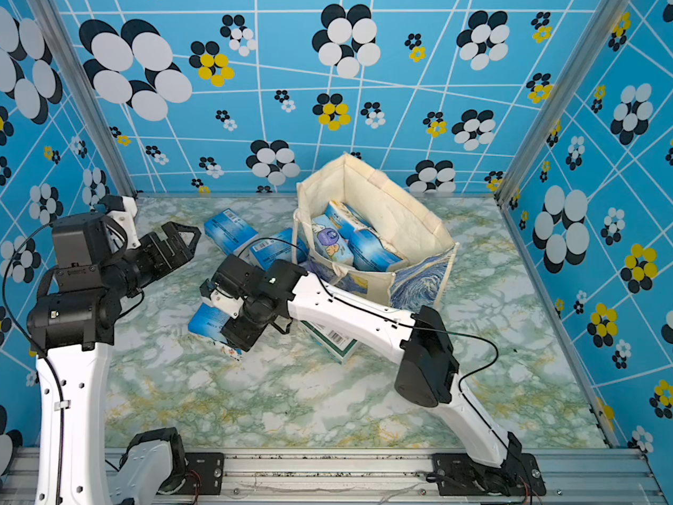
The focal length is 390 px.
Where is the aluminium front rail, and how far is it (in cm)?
(258, 476), 76.4 cm
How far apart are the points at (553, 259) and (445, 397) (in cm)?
71.9
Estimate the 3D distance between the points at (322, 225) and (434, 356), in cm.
42.1
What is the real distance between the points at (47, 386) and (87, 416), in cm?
5.2
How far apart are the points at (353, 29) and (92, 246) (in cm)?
73.5
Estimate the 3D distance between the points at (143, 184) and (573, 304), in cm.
123.5
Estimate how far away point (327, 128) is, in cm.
109.4
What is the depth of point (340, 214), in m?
0.977
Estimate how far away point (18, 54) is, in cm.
77.6
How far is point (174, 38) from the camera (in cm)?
90.5
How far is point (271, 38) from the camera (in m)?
0.906
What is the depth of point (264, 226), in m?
1.157
